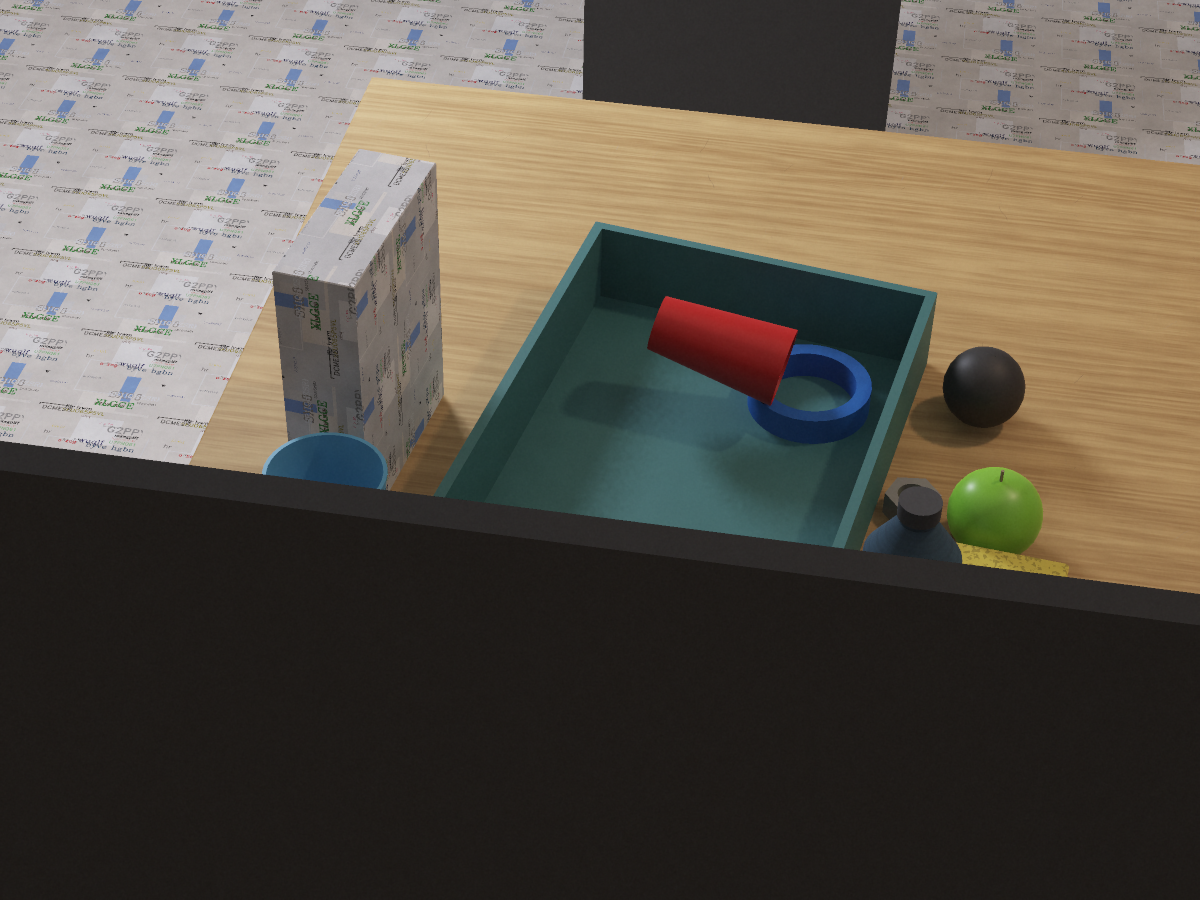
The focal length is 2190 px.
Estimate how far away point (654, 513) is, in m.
1.714
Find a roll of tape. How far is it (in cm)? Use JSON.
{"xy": [818, 421], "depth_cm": 176.7}
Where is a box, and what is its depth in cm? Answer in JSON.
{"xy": [365, 309], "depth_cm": 158.4}
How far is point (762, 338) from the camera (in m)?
1.742
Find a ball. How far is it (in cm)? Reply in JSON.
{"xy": [984, 387], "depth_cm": 176.1}
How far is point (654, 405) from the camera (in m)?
1.815
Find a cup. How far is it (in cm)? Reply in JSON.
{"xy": [724, 346], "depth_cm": 174.4}
